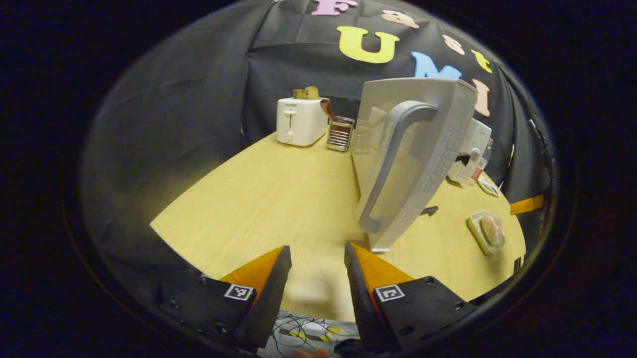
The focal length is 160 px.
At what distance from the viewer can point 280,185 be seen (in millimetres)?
331

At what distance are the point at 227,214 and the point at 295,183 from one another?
6.37 inches

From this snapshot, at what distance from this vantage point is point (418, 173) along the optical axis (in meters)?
0.124

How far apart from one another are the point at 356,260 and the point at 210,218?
0.251 metres

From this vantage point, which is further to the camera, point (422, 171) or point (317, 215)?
point (317, 215)

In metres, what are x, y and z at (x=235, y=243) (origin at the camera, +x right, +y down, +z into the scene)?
(-0.126, 0.108, 0.202)

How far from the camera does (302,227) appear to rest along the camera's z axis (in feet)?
0.817

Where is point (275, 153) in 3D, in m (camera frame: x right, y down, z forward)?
(-0.124, -0.093, 0.446)

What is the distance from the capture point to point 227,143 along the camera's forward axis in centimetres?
73.4

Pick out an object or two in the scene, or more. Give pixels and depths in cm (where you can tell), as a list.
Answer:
- white toaster (298, 122): 44.4 cm
- metal rack (341, 133): 47.1 cm
- plate (478, 233)

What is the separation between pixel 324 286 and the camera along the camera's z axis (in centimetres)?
16.7

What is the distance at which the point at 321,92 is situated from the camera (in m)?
0.710

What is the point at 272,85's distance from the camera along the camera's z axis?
0.702 meters

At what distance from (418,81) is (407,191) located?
5.39 inches

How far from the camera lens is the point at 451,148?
0.094 meters

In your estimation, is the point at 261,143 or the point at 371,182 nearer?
the point at 371,182

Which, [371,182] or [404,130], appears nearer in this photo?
[404,130]

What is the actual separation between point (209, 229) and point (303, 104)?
424mm
